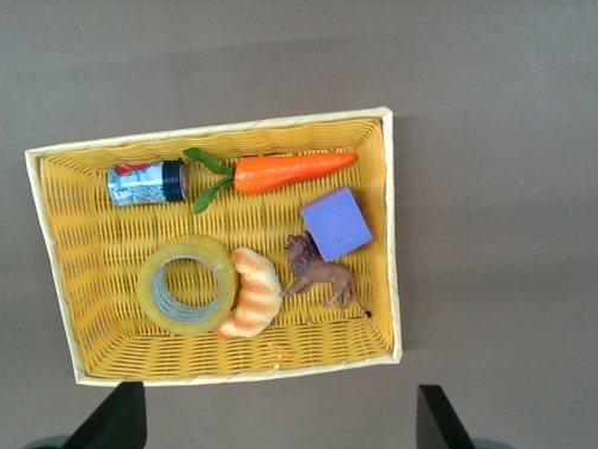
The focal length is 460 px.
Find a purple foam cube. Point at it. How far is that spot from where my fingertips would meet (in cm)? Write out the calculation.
Where the fingertips would meet: pixel (285, 395), depth: about 16.4 cm
Purple foam cube: pixel (333, 218), depth: about 50.7 cm
Forward = object depth - fingertip depth = 50.7 - 16.4 = 34.3 cm
Right of the fingertips: about 2.9 cm
Down from the fingertips: about -6.9 cm
Straight-line distance = sqrt(forward^2 + right^2 + down^2) = sqrt(34.3^2 + 2.9^2 + (-6.9)^2) = 35.1 cm
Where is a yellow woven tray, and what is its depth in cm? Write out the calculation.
Position in the image: (99, 242)
Edge pixels: (52, 272), (394, 236)
Apparent span = sqrt((394 - 52)^2 + (272 - 236)^2) = 344 px
Real span: about 38.5 cm
Distance from the camera = focal length * real span / apparent span = 460 * 38.5 / 344 = 51.5 cm
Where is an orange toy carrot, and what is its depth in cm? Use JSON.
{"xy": [272, 171], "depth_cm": 52.2}
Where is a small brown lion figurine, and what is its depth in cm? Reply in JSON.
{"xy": [311, 269], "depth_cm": 54.6}
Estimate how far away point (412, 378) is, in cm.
61.2
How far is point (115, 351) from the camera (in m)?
0.584
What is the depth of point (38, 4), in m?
0.519
